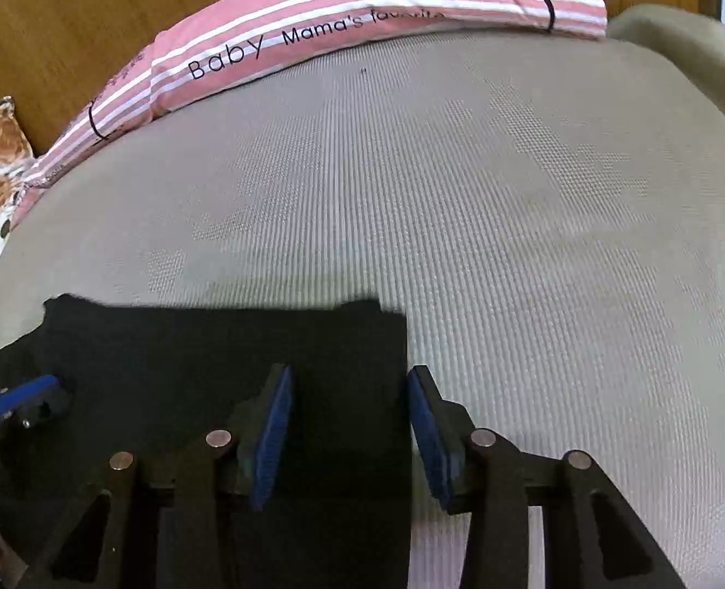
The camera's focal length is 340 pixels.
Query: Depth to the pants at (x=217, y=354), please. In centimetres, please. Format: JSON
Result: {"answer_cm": 14.3}
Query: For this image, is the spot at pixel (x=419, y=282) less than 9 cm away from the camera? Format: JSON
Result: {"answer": false}
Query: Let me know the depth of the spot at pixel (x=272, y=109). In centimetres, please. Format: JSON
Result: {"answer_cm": 25.7}
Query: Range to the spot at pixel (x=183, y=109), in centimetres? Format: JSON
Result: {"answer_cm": 31.8}
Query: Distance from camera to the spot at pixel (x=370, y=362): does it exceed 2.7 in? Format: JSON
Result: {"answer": true}
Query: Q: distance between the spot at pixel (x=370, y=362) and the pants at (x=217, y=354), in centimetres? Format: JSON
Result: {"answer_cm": 7.0}
